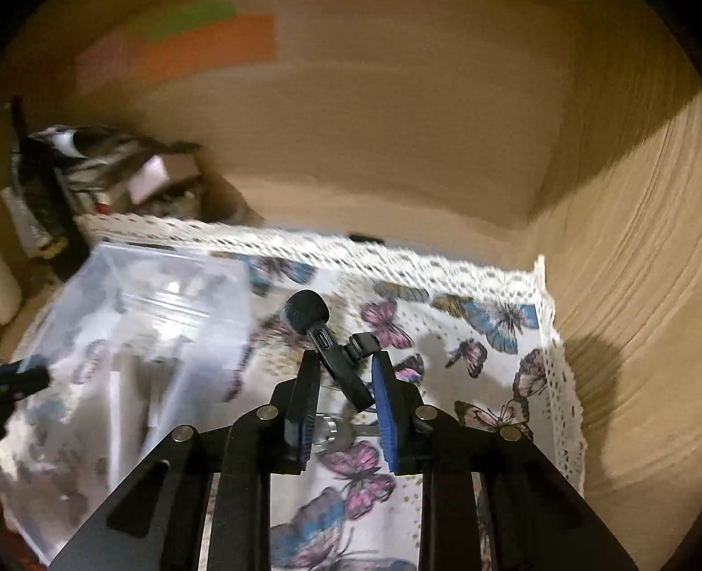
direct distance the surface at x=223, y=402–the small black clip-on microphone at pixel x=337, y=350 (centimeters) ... 11.7
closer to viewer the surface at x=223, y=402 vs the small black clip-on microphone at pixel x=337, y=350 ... small black clip-on microphone at pixel x=337, y=350
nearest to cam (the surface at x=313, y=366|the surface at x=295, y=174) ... surface at x=313, y=366
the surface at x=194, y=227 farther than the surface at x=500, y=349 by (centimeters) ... 3.8
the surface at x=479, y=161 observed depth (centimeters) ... 26.1
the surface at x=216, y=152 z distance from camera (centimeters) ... 30.0
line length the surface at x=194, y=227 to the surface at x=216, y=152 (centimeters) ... 11.4
